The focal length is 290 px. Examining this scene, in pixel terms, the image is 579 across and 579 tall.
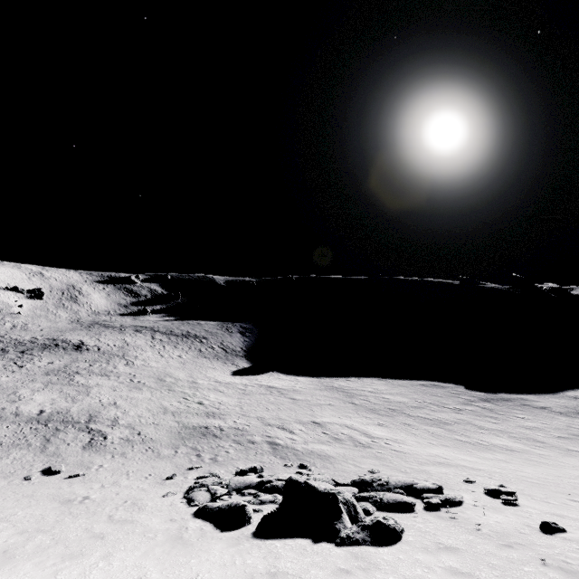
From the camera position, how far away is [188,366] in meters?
47.0

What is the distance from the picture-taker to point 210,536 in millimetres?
8219

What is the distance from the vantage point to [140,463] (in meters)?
15.8

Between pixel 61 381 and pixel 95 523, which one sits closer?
pixel 95 523

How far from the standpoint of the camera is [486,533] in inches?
301

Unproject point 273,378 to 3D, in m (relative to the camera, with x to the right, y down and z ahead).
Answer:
(-2.58, 14.52, 47.19)

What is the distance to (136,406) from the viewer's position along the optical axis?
2577 centimetres

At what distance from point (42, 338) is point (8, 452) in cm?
4372

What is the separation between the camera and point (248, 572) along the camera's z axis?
6.16 m

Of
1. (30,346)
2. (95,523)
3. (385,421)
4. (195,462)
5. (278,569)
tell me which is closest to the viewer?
(278,569)

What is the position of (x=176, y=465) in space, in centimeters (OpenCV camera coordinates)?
(-609, 951, 1565)

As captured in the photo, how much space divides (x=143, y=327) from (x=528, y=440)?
69.8m

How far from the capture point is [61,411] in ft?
77.5

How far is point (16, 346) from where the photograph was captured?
44781 millimetres

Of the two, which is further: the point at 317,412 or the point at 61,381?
the point at 61,381

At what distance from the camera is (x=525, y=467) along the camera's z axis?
58.0 ft

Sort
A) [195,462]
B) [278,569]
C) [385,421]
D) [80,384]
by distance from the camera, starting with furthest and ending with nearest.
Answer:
[80,384] > [385,421] > [195,462] > [278,569]

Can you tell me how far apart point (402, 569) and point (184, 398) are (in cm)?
2706

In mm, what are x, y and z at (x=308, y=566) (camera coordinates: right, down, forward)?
(424, 6042, 6309)

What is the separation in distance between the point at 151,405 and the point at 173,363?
2184 cm

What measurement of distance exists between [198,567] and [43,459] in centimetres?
1521

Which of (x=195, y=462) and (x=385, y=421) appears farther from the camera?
(x=385, y=421)

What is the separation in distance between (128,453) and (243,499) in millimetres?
10137
